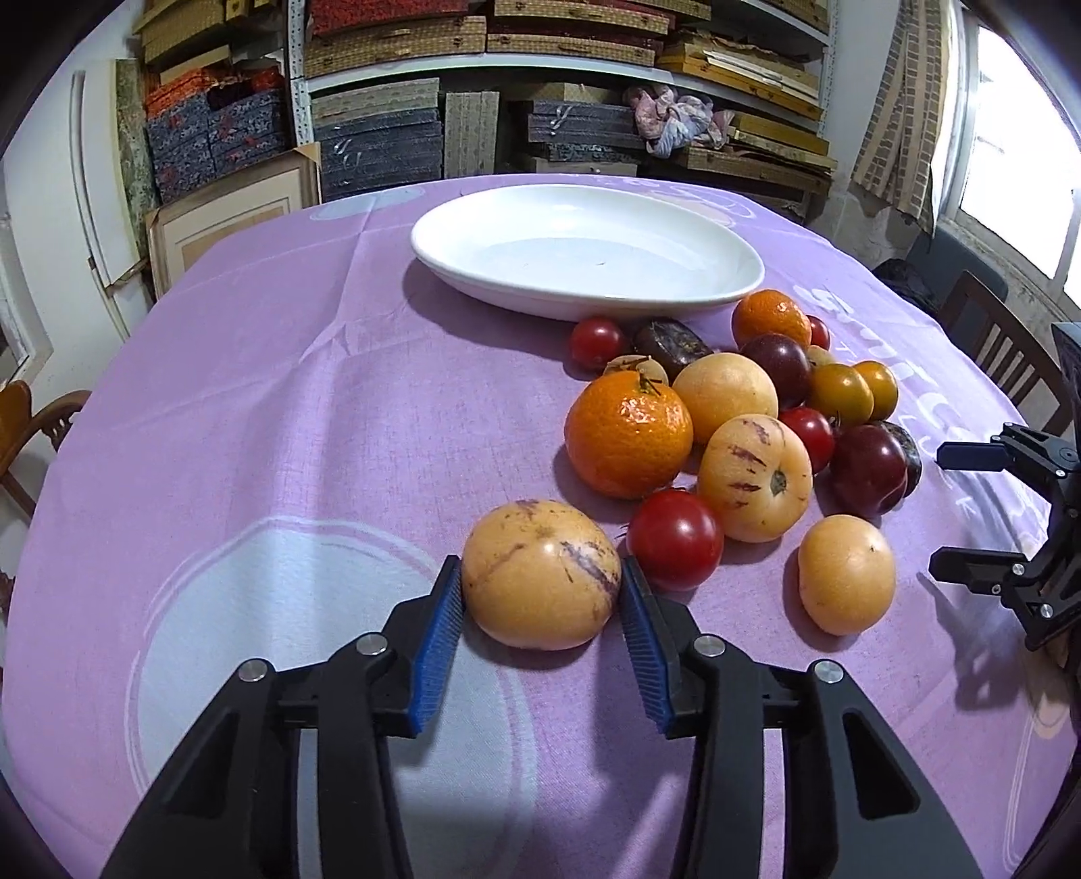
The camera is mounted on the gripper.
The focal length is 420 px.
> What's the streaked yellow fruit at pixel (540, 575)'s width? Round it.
roughly 4 centimeters
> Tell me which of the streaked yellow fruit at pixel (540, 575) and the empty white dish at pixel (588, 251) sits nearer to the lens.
the streaked yellow fruit
